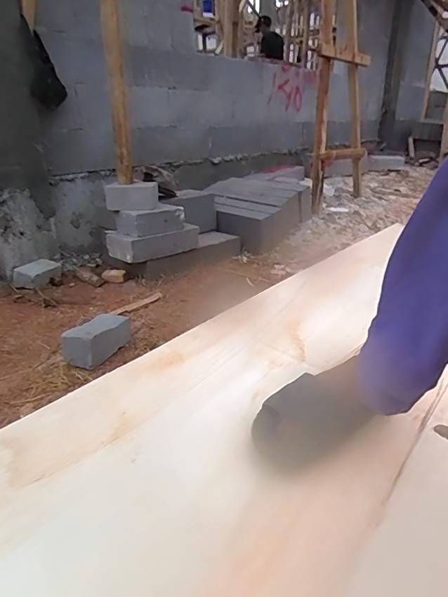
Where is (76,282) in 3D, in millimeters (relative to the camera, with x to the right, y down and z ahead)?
(-689, -74, 1917)

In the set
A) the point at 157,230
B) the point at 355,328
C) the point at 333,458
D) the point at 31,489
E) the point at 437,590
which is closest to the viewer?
the point at 437,590

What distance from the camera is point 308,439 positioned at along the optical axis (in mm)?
598

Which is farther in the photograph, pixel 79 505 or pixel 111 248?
pixel 111 248

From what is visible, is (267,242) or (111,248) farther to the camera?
(267,242)

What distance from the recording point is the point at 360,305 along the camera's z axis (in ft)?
3.483

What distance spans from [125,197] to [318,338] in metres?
1.218

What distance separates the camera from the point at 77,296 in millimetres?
1724

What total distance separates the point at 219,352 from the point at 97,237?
5.440ft

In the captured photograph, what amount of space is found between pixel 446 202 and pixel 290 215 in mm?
2182

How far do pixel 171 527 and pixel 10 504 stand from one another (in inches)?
7.89

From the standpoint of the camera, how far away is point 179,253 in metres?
2.003

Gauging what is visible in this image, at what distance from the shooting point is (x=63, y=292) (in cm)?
178.9

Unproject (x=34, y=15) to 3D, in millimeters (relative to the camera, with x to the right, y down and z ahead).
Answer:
(-832, -1242, 1807)

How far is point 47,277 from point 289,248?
49.96 inches

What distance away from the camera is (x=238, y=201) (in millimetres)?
2423

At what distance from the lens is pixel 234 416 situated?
646mm

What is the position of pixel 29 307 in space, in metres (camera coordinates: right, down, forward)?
(-0.764, 0.037, 1.617)

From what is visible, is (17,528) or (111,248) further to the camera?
(111,248)

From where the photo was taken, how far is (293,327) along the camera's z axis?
929 mm

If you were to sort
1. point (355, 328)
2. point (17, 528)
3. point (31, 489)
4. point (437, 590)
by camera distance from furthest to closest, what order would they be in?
1. point (355, 328)
2. point (31, 489)
3. point (17, 528)
4. point (437, 590)

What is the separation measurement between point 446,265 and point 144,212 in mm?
1570

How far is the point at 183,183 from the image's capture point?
2681mm
